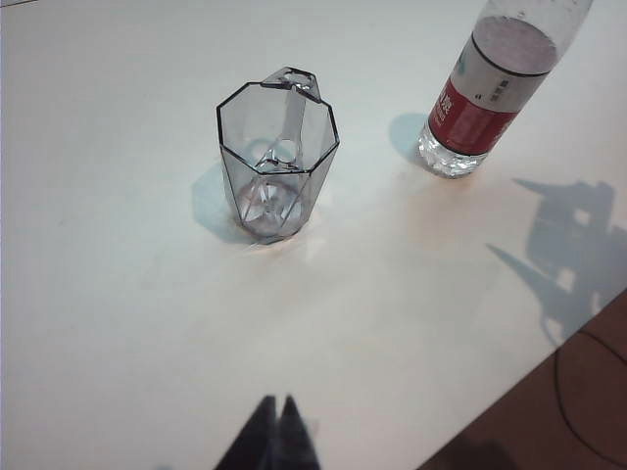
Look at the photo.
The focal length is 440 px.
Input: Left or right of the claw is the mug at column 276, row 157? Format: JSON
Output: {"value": "left"}
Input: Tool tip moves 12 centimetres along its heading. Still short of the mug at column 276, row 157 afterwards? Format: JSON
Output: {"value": true}
